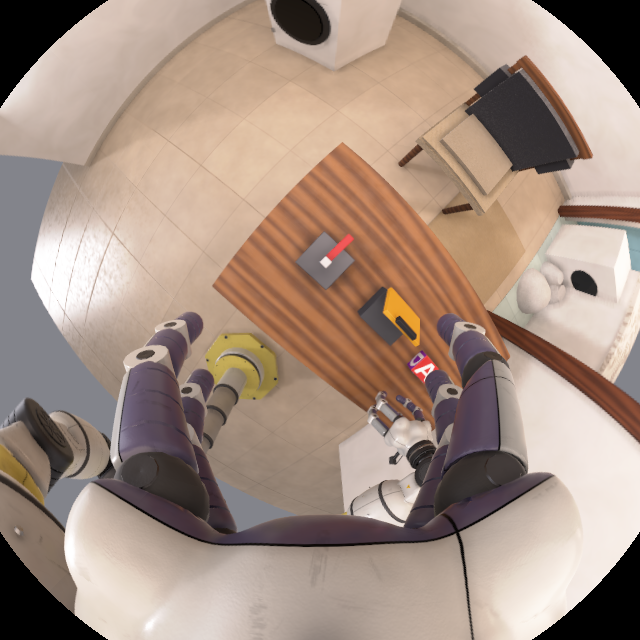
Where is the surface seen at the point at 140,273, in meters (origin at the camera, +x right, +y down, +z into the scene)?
(-1.439, -0.373, 1.439)

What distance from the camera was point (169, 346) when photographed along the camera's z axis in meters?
0.119

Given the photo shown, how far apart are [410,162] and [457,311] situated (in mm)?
1131

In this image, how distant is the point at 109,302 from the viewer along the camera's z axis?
1.506 m

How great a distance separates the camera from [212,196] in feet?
4.236

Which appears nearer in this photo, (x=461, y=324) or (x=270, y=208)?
(x=461, y=324)

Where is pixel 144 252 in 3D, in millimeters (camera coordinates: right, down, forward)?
(-1369, -527, 1389)

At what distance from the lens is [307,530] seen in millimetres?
30

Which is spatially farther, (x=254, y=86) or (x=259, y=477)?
(x=259, y=477)

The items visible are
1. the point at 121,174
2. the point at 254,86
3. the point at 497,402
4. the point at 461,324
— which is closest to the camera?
the point at 497,402

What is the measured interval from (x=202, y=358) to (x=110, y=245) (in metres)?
1.336

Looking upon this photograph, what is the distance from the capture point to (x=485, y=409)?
0.208ft

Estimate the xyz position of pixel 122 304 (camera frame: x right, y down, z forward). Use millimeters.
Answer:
(-1742, -137, 1515)

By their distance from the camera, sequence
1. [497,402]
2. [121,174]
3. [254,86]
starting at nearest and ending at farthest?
1. [497,402]
2. [254,86]
3. [121,174]

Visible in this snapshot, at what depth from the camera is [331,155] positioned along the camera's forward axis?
599 millimetres

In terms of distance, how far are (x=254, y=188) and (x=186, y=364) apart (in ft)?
4.783

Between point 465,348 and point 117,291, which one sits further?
point 117,291

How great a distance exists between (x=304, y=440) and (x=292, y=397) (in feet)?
1.718

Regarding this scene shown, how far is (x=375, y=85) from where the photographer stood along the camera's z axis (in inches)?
39.96

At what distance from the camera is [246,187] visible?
1.283 metres

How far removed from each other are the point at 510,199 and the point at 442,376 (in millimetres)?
2070

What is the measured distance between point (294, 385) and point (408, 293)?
1262mm

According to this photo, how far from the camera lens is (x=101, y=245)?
1.339 metres
